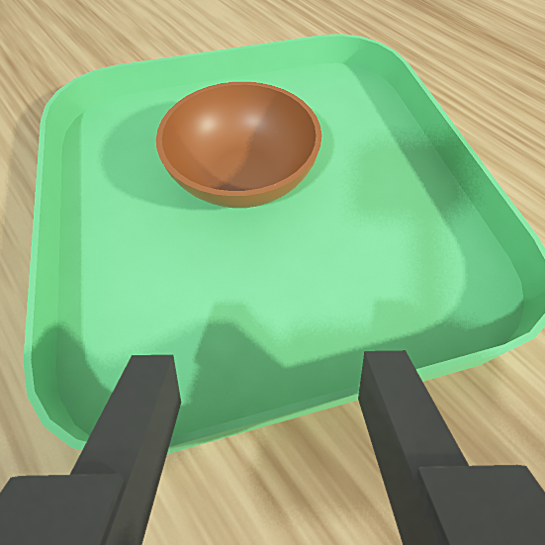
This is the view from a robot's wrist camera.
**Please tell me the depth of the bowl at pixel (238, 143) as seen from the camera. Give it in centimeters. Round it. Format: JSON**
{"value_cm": 21}

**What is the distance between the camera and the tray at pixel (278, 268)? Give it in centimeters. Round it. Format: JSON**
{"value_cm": 18}

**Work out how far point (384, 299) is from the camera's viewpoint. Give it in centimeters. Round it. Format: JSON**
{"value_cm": 17}

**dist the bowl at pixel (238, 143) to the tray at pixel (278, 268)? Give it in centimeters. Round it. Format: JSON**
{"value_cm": 9}

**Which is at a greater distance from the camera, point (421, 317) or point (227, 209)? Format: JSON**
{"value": "point (227, 209)"}

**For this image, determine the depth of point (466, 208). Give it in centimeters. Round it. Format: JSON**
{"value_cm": 20}

